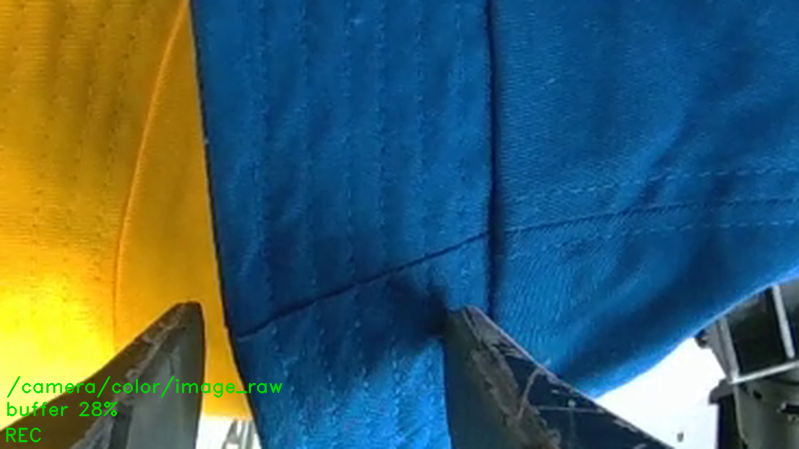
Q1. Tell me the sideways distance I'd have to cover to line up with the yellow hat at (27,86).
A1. Left by 4.9 centimetres

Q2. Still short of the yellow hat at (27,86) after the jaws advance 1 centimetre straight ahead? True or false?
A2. True

